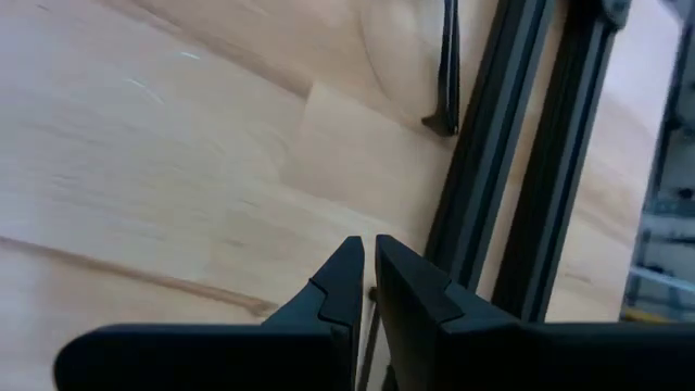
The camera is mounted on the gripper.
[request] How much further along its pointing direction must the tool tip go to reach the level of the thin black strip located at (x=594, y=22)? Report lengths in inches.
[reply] Around 5.4 in to go.
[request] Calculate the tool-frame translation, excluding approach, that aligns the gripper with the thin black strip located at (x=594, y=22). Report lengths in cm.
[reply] You'd move 13.8 cm to the right and 7.9 cm up.
